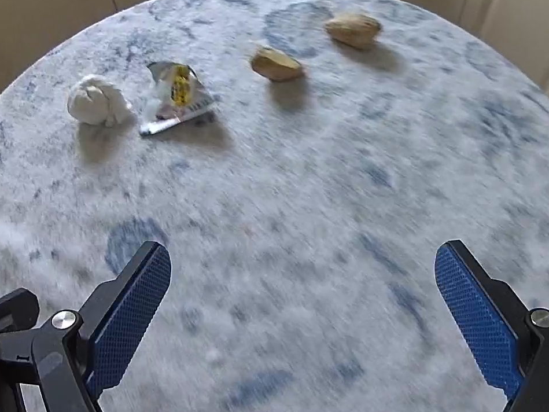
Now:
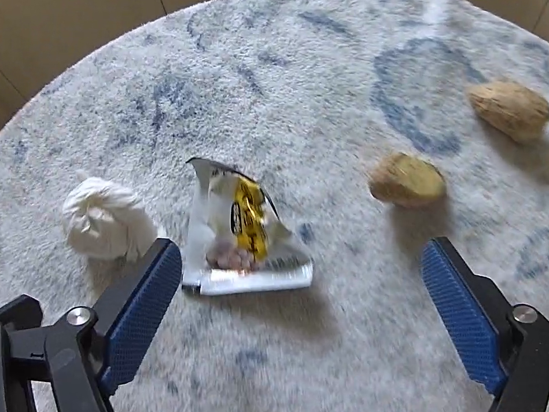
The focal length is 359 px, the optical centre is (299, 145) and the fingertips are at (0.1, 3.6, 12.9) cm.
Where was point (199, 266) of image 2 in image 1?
[151, 120]
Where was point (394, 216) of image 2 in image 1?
[270, 87]
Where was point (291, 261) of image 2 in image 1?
[204, 102]
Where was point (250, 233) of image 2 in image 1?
[181, 94]
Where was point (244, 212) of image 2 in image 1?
[178, 84]
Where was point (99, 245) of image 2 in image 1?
[91, 109]
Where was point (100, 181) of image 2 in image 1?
[95, 75]
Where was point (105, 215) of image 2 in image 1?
[97, 88]
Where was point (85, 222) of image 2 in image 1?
[84, 92]
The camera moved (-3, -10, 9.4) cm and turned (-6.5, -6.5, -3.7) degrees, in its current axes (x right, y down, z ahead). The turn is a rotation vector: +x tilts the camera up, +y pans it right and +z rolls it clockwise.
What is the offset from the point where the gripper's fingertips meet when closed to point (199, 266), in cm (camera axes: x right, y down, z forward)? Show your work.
Match in image 1: (151, 120)
Lens distortion: small
Corrected for the turn = (151, 120) rotated by (6.5, 6.5, 3.7) degrees = (198, 72)
Shift in y = 72 - 266 = -194 px
Pixels from centre = 72 - 145 = -73 px
Depth = (focal length * move down - pixels from centre * move ahead) / shift = (359 * (-10) - (-73) * 9.4) / (-194) = (-3590 - (-686.2)) / (-194) = -2903.8 / (-194) = 15.0 cm
Right of the camera: about -4.4 cm
Down from the camera: about 5.4 cm
From the fingertips = (right, down, depth) - fingertips = (-4.4, 5.4, 15.0) - (0.1, 3.6, 12.9) = (-4.5, 1.8, 2.1) cm
Between the fingers? no
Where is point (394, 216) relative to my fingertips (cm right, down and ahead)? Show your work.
Match in image 1: (270, 87)
Lens distortion: small
Corrected for the turn = (270, 87) rotated by (6.5, 6.5, 3.7) degrees = (316, 44)
Shift in y = 44 - 216 = -172 px
Pixels from centre = 44 - 145 = -101 px
Depth = (focal length * move down - pixels from centre * move ahead) / shift = (359 * (-10) - (-101) * 9.4) / (-172) = (-3590 - (-949.4)) / (-172) = -2640.6 / (-172) = 15.4 cm
Right of the camera: about 4.2 cm
Down from the camera: about 3.1 cm
From the fingertips = (right, down, depth) - fingertips = (4.2, 3.1, 15.4) - (0.1, 3.6, 12.9) = (4.1, -0.5, 2.5) cm
Between the fingers? no
